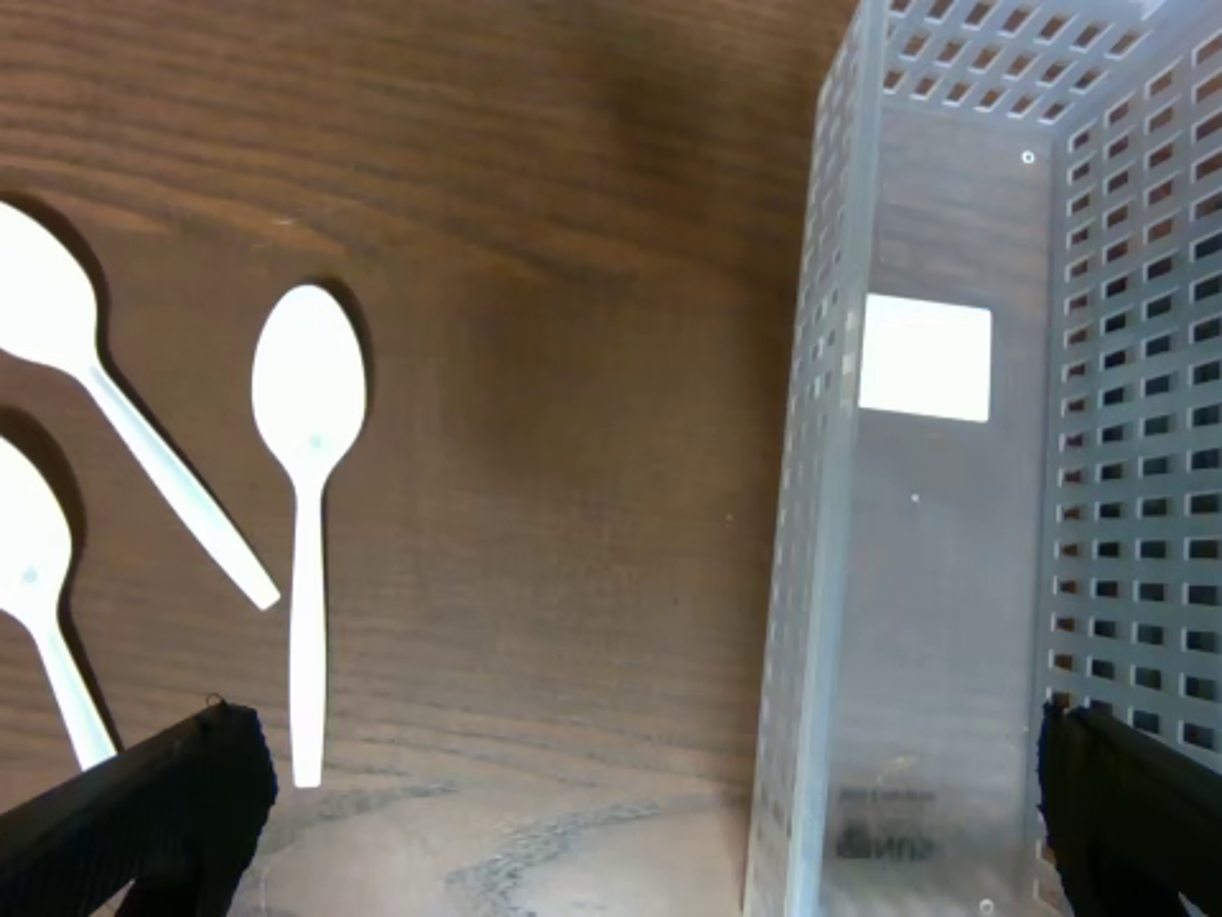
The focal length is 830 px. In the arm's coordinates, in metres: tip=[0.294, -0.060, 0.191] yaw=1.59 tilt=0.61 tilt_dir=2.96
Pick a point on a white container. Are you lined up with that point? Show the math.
White container: pixel (1027, 469)
Going straight down, the gripper lands at: (559, 632)
Gap right in the image ~ 0.180 m
Gap up in the image ~ 0.063 m
Image right, in the arm's axes = (cos(yaw), sin(yaw)) = (cos(1.59), sin(1.59)) = (-0.019, 1.000)
Image up, in the arm's axes = (-sin(yaw), cos(yaw)) = (-1.000, -0.019)
Move = gap right * image right + gap up * image up = 0.180 * (-0.019, 1.000) + 0.063 * (-1.000, -0.019) = (-0.066, 0.179) m
Goal = tip + move = (0.294, -0.060) + (-0.066, 0.179) = (0.228, 0.119) m
Distance to move = sqrt((-0.066)**2 + 0.179**2) = 0.191 m
Lined up (within 0.02 m)? 0.191 >= 0.02, so no
